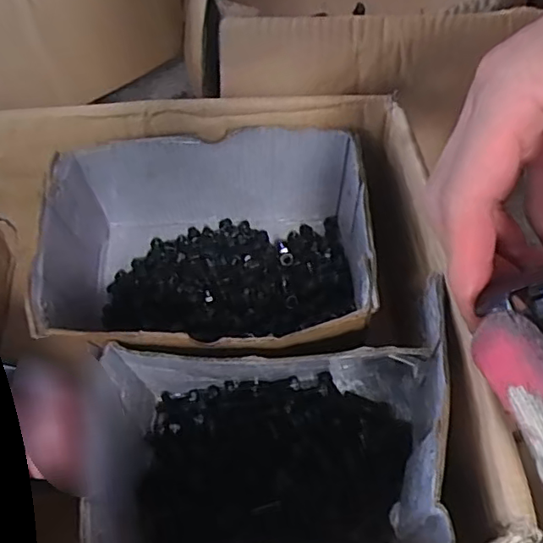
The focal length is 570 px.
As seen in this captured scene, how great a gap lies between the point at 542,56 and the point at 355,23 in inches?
11.20

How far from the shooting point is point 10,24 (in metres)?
0.540

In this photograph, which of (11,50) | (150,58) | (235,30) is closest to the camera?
(235,30)

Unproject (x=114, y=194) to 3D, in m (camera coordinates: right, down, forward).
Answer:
(-0.119, -0.059, 0.436)

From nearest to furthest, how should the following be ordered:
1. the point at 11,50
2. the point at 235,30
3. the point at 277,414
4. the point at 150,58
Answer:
1. the point at 277,414
2. the point at 235,30
3. the point at 11,50
4. the point at 150,58

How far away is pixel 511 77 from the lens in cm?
18.2

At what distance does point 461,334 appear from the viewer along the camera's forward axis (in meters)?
0.300

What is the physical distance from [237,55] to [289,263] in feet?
0.549

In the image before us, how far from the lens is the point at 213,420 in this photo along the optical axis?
1.263ft

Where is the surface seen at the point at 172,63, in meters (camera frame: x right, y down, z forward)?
(-0.108, -0.227, 0.627)

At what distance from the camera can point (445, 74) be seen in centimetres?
44.3

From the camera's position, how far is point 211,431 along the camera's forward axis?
0.379 metres

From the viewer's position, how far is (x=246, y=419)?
38.2 centimetres

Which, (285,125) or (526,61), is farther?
(285,125)

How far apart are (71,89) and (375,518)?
511 millimetres

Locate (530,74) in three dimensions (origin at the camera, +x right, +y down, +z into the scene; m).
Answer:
(0.081, -0.062, 0.180)

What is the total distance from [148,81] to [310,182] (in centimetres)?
26.5

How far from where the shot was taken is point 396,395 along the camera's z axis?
40.0 centimetres

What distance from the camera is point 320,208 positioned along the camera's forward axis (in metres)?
0.465

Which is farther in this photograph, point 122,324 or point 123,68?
point 123,68

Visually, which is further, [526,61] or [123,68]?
[123,68]

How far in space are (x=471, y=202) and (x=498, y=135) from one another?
0.023 metres

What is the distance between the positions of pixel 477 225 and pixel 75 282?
0.324 meters
